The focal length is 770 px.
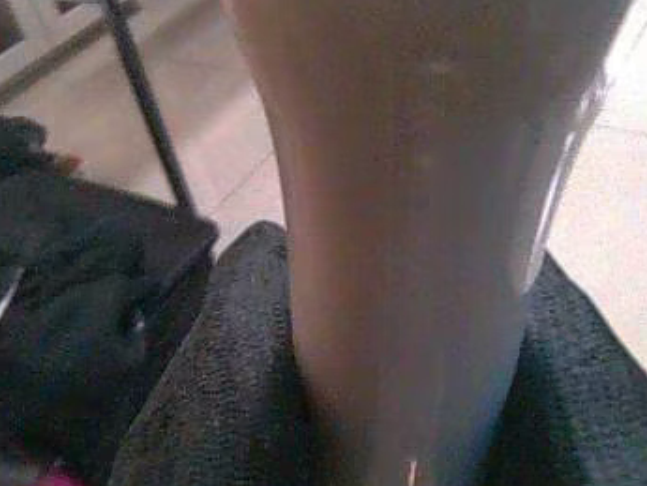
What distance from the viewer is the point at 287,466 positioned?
60 millimetres

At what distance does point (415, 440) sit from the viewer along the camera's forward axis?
0.065 meters

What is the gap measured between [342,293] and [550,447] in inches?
0.81

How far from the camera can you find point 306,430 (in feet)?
0.216

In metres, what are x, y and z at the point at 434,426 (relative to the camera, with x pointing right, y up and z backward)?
(0.009, -0.015, -0.065)

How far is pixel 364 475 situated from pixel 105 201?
95.4 cm

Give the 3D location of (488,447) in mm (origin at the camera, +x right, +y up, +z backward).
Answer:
(15, -19, -71)

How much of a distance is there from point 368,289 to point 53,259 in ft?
2.737

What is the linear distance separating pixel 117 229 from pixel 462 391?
872 mm

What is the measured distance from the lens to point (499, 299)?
0.193 ft

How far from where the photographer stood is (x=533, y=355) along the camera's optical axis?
6.7cm

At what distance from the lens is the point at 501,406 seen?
0.226ft

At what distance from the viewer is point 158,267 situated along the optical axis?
862 millimetres

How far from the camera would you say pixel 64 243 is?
2.839ft

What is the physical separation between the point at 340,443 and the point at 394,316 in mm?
17

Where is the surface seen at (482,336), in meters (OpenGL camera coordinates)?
(0.012, -0.007, -0.060)

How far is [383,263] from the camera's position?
0.056 metres
